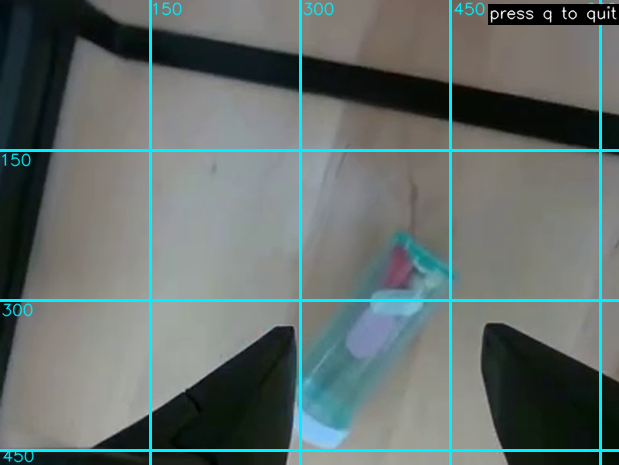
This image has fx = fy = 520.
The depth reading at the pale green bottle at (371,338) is 16.1 cm.
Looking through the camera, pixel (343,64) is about 16.6 cm away.
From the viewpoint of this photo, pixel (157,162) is 17.9 cm away.
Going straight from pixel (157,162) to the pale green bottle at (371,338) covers 9.2 cm.
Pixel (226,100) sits 17.4 cm from the camera.
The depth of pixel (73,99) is 18.6 cm.
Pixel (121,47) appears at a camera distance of 18.1 cm.
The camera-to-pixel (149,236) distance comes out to 18.0 cm.
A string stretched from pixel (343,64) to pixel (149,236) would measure 8.6 cm.
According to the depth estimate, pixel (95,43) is 18.1 cm from the camera.
